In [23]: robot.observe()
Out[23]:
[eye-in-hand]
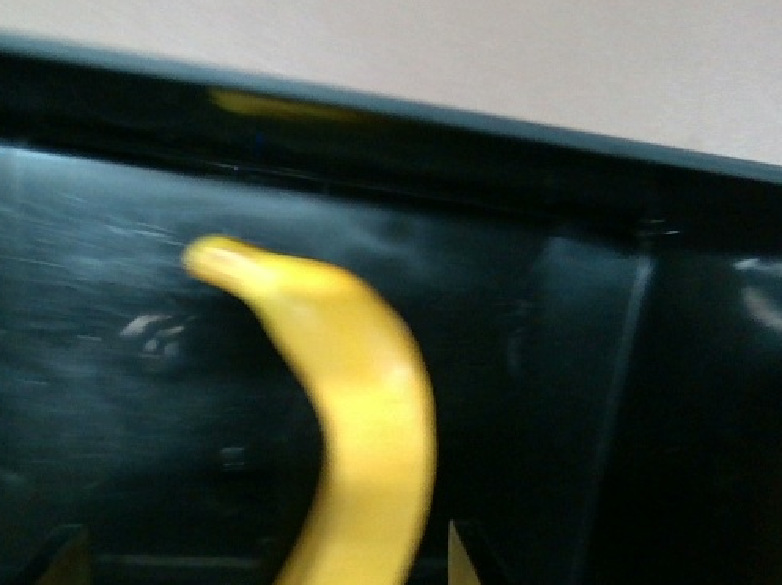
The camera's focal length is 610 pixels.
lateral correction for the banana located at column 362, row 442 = right
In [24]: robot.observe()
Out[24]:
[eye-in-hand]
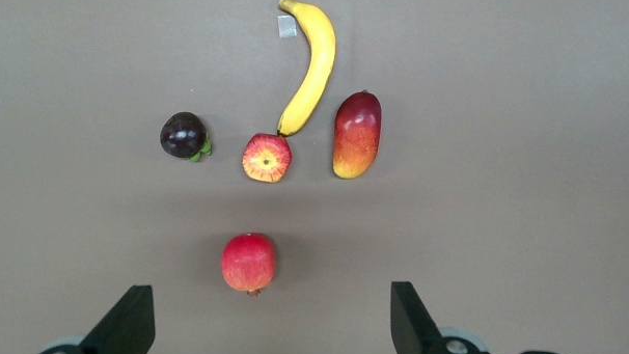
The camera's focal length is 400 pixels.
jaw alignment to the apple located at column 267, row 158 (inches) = 1.3 to the left, 0.3 up
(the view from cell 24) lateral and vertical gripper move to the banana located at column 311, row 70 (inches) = 1.0 to the right, 4.9 up
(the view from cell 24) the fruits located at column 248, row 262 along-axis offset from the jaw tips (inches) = 14.3
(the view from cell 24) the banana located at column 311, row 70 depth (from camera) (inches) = 21.5
